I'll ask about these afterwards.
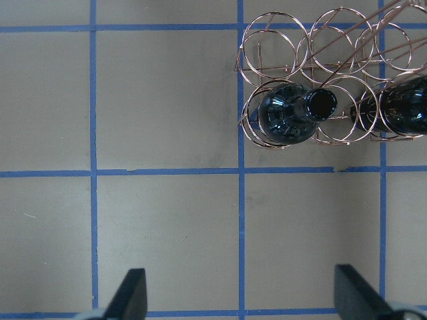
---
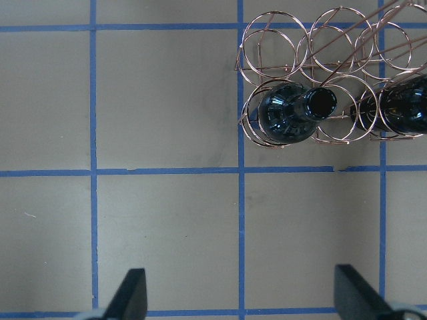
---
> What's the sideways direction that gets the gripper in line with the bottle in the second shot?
right
